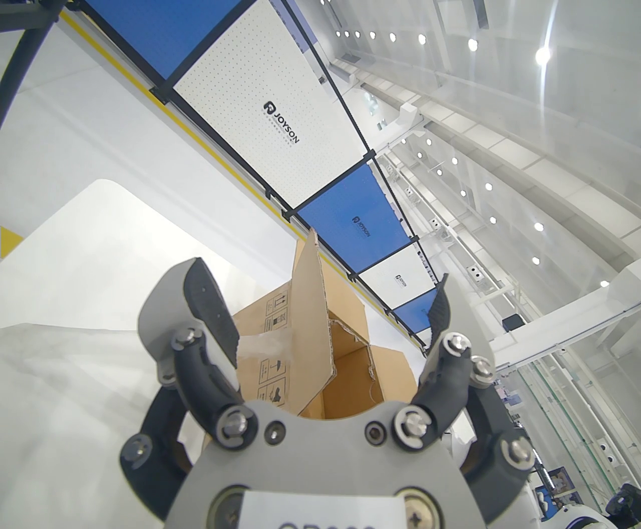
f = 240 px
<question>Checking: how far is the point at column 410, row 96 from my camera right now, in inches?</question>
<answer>about 381.9 inches</answer>
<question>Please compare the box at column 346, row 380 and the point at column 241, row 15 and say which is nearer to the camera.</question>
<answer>the box at column 346, row 380</answer>
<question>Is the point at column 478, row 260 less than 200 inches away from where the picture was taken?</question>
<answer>no</answer>
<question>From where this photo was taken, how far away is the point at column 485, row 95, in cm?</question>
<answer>about 740.1 centimeters</answer>
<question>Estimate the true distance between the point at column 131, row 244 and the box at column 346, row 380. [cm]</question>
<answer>about 52.4 centimeters</answer>
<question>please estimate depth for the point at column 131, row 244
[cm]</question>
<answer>about 37.8 centimeters</answer>
